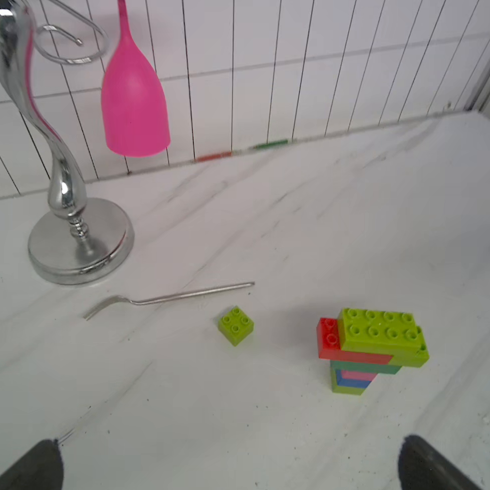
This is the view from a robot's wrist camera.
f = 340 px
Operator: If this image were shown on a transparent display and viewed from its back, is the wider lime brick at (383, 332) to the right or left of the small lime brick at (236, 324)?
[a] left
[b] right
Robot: a
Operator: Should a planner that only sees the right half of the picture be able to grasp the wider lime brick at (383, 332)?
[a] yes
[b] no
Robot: a
